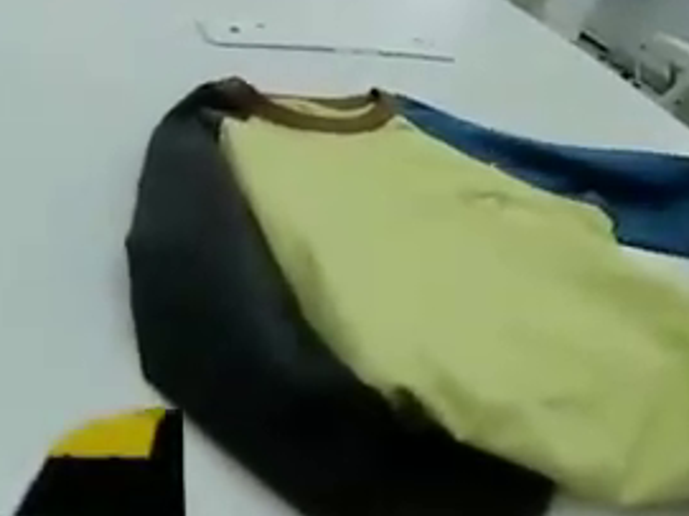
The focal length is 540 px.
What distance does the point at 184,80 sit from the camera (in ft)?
1.228

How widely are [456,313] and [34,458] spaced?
192mm

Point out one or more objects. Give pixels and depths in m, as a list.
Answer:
- sleeve (629, 189): 0.420 m
- garment (461, 308): 0.251 m
- thin pale strip (326, 47): 0.495 m

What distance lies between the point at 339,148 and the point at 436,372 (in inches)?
7.80

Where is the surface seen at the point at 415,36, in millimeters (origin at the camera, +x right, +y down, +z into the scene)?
(81, -266, 603)

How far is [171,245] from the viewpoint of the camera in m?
0.224

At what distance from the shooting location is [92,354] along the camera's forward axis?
202 mm

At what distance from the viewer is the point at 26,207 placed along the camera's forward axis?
0.795ft

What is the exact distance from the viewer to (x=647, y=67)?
9.134 ft

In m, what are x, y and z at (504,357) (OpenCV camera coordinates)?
(0.069, 0.044, 0.225)

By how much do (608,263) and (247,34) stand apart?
37.1cm

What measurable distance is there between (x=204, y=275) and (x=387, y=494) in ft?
0.361

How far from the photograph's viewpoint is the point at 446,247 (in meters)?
0.305

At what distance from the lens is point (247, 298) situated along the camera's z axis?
0.677 ft

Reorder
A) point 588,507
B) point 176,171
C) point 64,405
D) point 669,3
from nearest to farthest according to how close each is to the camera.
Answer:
point 64,405, point 588,507, point 176,171, point 669,3

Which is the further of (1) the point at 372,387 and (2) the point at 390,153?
(2) the point at 390,153

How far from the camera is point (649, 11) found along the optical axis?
4.072 meters

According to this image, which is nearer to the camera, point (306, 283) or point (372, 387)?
point (372, 387)
